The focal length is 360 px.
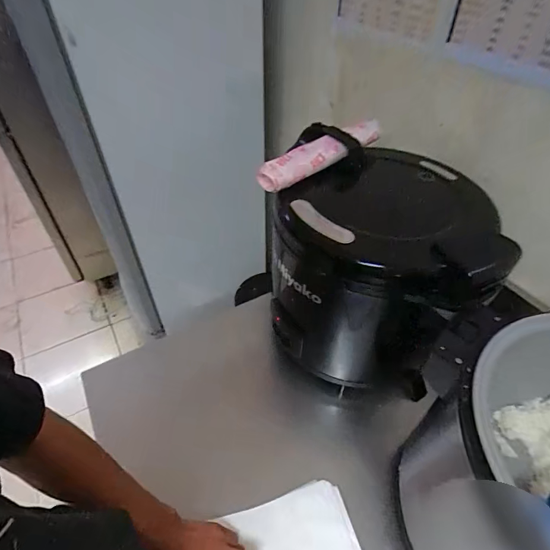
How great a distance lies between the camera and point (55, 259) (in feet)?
6.713

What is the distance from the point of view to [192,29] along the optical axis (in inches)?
18.20

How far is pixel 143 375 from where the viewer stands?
0.735 m

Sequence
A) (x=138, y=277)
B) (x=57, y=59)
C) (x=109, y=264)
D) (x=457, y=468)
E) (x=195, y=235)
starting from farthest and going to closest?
(x=109, y=264)
(x=138, y=277)
(x=195, y=235)
(x=57, y=59)
(x=457, y=468)

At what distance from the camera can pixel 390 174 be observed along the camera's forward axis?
0.684 metres

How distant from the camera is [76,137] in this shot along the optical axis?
890mm

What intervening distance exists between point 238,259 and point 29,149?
2.826ft

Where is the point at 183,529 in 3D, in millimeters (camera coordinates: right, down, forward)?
(-130, 362, 507)

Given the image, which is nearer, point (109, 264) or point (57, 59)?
point (57, 59)

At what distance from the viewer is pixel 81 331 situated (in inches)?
73.93

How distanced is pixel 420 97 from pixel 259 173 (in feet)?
1.821

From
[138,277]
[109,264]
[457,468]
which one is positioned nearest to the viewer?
[457,468]

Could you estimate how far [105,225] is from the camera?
112.1 cm

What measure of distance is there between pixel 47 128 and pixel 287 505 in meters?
1.238

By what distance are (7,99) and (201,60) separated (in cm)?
98.0

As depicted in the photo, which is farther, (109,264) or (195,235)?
(109,264)

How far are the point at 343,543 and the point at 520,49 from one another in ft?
2.806

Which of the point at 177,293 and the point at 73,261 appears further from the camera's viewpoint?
the point at 73,261

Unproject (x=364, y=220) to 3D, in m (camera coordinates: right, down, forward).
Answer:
(0.184, -0.112, 0.734)

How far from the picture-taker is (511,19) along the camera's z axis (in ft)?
1.951

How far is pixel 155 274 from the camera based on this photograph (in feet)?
3.917

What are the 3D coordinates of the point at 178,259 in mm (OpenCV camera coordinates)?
(-302, -49, 1116)

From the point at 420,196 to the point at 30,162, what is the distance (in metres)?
1.319
